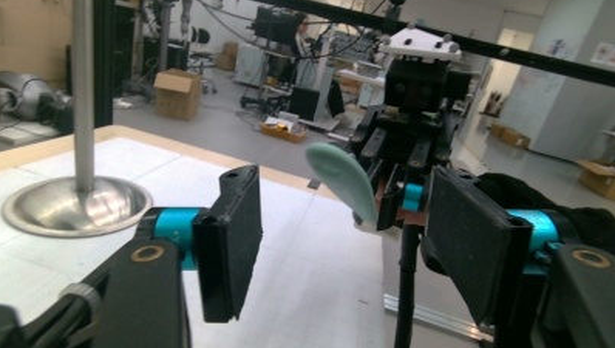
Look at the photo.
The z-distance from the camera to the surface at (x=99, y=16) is 119.1 centimetres.
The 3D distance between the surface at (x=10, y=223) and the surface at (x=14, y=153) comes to 19.9 centimetres.
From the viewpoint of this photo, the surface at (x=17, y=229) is 34.3 centimetres away.
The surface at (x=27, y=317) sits 25.9 centimetres from the camera.
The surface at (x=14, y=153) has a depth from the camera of 48.8 centimetres.
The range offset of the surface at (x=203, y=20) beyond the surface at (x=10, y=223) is 343.0 centimetres.
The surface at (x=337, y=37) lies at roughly 360.2 centimetres from the camera.
